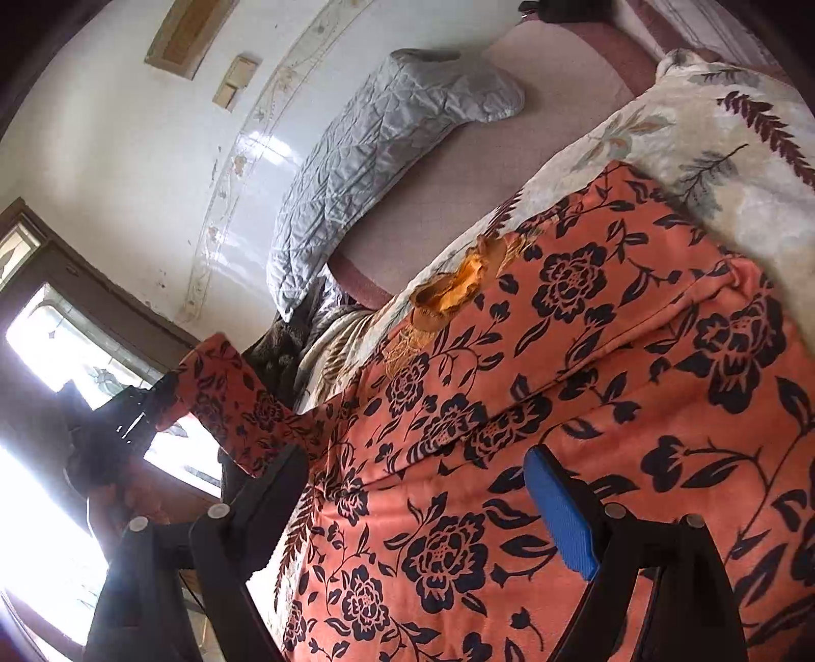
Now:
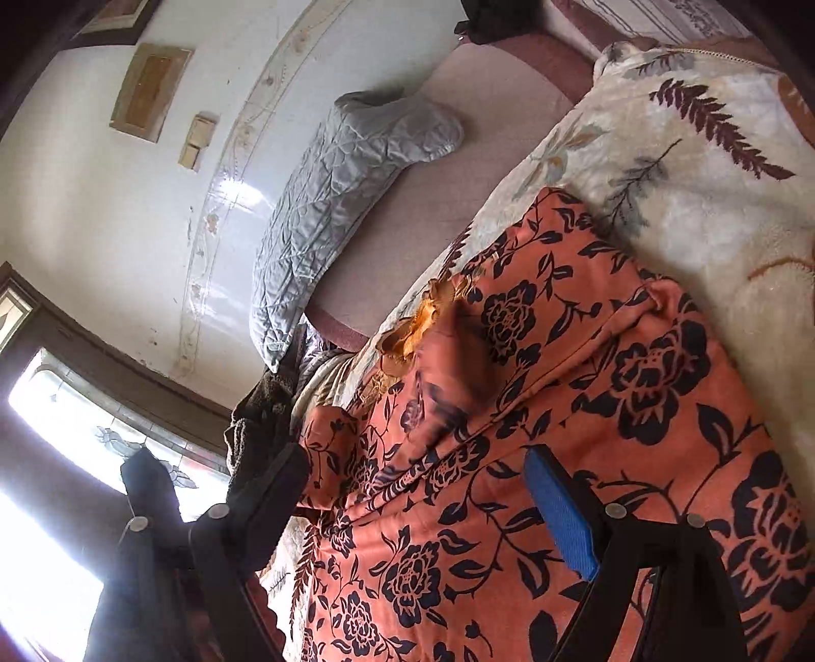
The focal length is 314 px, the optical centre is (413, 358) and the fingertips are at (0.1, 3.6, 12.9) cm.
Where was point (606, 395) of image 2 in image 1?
[695, 358]
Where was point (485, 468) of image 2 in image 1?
[560, 427]
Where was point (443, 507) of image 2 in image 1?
[499, 472]
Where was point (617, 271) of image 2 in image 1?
[696, 243]
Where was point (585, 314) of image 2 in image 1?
[661, 281]
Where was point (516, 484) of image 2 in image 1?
[596, 446]
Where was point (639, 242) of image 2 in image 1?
[712, 224]
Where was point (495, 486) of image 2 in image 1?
[570, 448]
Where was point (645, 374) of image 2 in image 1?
[735, 338]
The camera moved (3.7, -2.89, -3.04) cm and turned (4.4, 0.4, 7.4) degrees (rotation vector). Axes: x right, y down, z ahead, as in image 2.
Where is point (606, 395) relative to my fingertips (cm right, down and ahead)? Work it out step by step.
Match in image 1: (695, 358)
Lens distortion: too large to triangulate
Depth: about 13.2 cm
Right of the camera: about 9.4 cm
Down from the camera: about 1.8 cm
Offset = (right, down, depth) - fingertips = (9.4, 1.8, 13.2) - (0.1, 3.6, 12.9) = (9.3, -1.8, 0.3) cm
Between the fingers? no
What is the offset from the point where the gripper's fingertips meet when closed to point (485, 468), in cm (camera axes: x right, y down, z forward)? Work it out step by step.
Match in image 1: (560, 427)
Lens distortion: too large to triangulate
Depth: about 17.6 cm
Right of the camera: about 4.3 cm
Down from the camera: about 6.6 cm
Offset = (right, down, depth) - fingertips = (4.3, 6.6, 17.6) - (0.1, 3.6, 12.9) = (4.2, 3.0, 4.7) cm
Between the fingers? no
